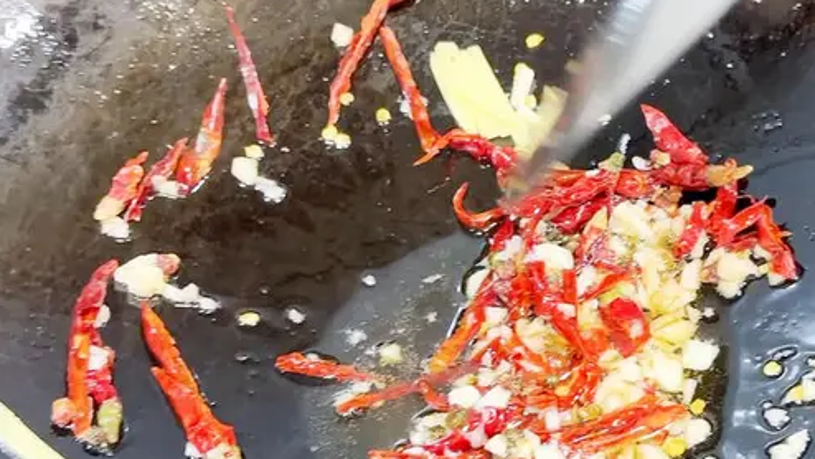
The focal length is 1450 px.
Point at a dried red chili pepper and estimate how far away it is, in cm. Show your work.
Location: (88, 378)
Endpoints: (88, 446), (96, 268)
Apparent size = √((96 - 88)² + (446 - 268)²) = 178 px
Actual size ≈ 4.2 cm
Distance = focal length · actual size / apparent size = 1450 · 4.2 / 178 = 34.2 cm
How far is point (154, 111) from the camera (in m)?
0.373
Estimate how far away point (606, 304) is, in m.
0.342
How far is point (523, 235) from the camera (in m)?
0.358
